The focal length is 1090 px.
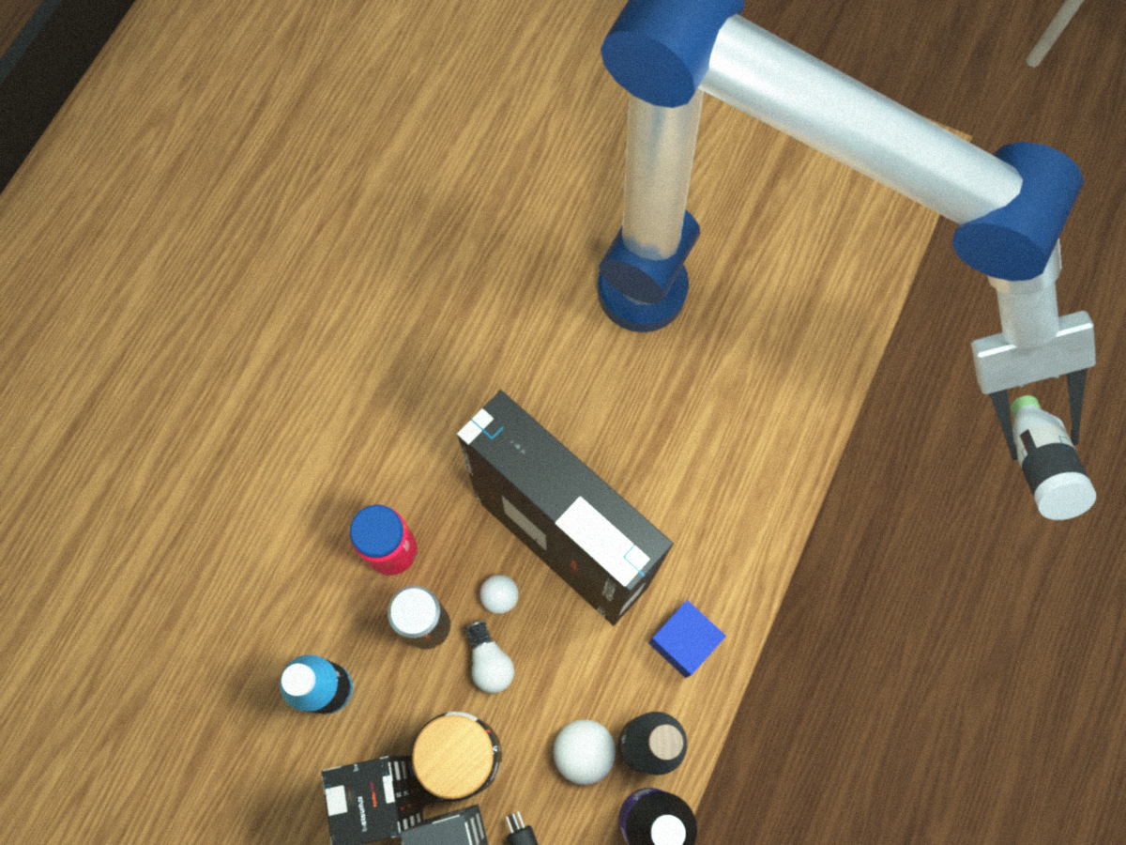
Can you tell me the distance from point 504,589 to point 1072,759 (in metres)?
1.223

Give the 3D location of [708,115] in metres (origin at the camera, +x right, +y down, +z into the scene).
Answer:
(0.191, -0.402, 1.431)

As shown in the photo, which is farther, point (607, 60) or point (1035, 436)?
point (1035, 436)

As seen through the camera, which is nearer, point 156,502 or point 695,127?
point 695,127

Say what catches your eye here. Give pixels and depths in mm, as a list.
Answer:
- ball (499, 593): 1204 mm

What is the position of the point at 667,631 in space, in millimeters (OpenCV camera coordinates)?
(113, 225, 1180)

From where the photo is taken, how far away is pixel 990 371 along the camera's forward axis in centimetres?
109.9

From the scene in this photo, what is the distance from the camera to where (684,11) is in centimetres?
83.2

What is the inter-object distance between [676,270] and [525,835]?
0.626 meters

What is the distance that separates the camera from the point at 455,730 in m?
1.069

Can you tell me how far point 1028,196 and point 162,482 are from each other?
0.971m

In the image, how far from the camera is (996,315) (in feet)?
6.953

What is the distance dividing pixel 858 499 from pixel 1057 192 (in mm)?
1121

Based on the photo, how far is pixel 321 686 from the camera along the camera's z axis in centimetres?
109.6

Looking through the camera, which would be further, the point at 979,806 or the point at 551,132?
the point at 979,806

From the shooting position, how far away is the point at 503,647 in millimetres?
1230

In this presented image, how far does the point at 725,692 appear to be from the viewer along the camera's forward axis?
1218 mm

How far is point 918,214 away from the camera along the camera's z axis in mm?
1391
